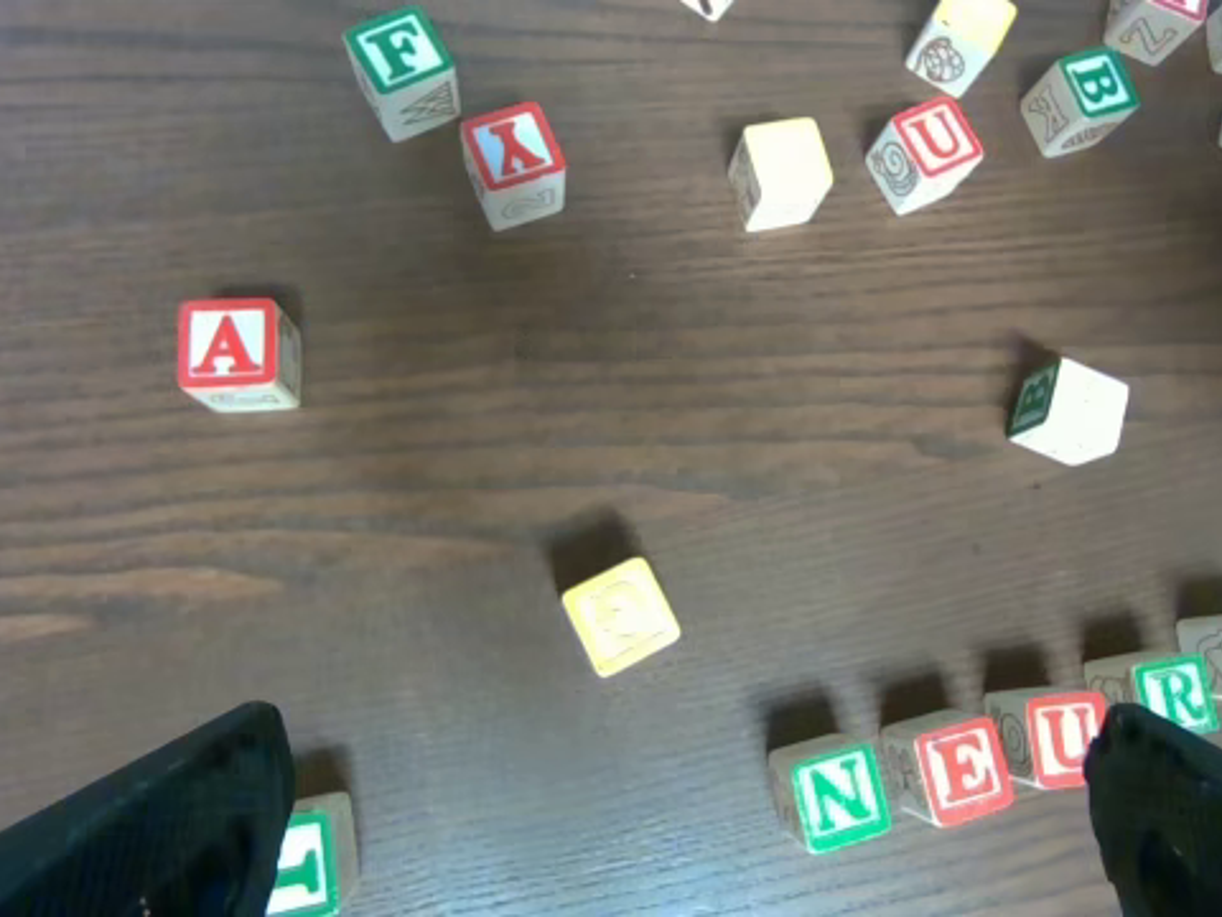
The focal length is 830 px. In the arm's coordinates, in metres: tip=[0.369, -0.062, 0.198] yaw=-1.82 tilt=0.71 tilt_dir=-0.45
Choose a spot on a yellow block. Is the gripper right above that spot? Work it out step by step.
Yellow block: pixel (622, 620)
Spot straight below the gripper: (574, 690)
Offset right in the image ≈ 0.013 m
Offset up in the image ≈ 0.024 m
Image right, in the arm's axes = (cos(yaw), sin(yaw)) = (cos(-1.82), sin(-1.82)) = (-0.247, -0.969)
Image up, in the arm's axes = (-sin(yaw), cos(yaw)) = (0.969, -0.247)
Move = offset right · image right + offset up · image up = 0.013 · (-0.247, -0.969) + 0.024 · (0.969, -0.247) = (0.020, -0.019) m
New position = tip + move = (0.369, -0.062) + (0.020, -0.019) = (0.389, -0.081) m
Length of the move = √(0.020² + (-0.019)²) = 0.028 m
Lined up (within 0.02 m)? 0.028 ≥ 0.02, so no
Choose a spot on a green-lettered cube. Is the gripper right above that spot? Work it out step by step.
Green-lettered cube: pixel (403, 62)
Spot straight below the gripper: (574, 690)
Offset right in the image ≈ -0.073 m
Offset up in the image ≈ 0.219 m
Image right, in the arm's axes = (cos(yaw), sin(yaw)) = (cos(-1.82), sin(-1.82)) = (-0.247, -0.969)
Image up, in the arm's axes = (-sin(yaw), cos(yaw)) = (0.969, -0.247)
Move = offset right · image right + offset up · image up = -0.073 · (-0.247, -0.969) + 0.219 · (0.969, -0.247) = (0.230, 0.017) m
New position = tip + move = (0.369, -0.062) + (0.230, 0.017) = (0.599, -0.045) m
Length of the move = √(0.230² + 0.017²) = 0.231 m
Lined up (within 0.02 m)? 0.231 ≥ 0.02, so no
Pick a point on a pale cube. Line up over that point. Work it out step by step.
Pale cube: pixel (1075, 398)
Spot straight below the gripper: (574, 690)
Offset right in the image ≈ 0.182 m
Offset up in the image ≈ 0.110 m
Image right, in the arm's axes = (cos(yaw), sin(yaw)) = (cos(-1.82), sin(-1.82)) = (-0.247, -0.969)
Image up, in the arm's axes = (-sin(yaw), cos(yaw)) = (0.969, -0.247)
Move = offset right · image right + offset up · image up = 0.182 · (-0.247, -0.969) + 0.110 · (0.969, -0.247) = (0.062, -0.204) m
New position = tip + move = (0.369, -0.062) + (0.062, -0.204) = (0.431, -0.266) m
Length of the move = √(0.062² + (-0.204)²) = 0.213 m
Already lined up (within 0.02 m)? 0.213 ≥ 0.02, so no
